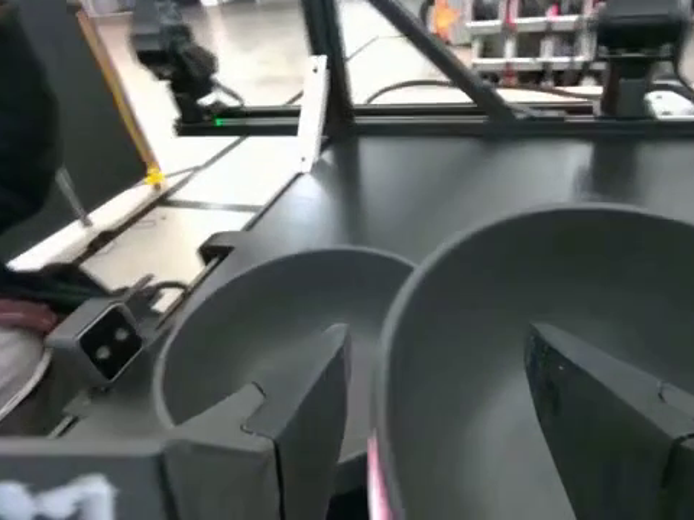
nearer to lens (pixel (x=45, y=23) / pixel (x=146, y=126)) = pixel (x=45, y=23)
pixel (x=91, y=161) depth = 2.43 metres
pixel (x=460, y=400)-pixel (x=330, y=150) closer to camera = pixel (x=460, y=400)
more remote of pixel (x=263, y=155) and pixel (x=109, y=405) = pixel (x=263, y=155)
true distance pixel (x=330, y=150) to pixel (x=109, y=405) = 0.39 metres
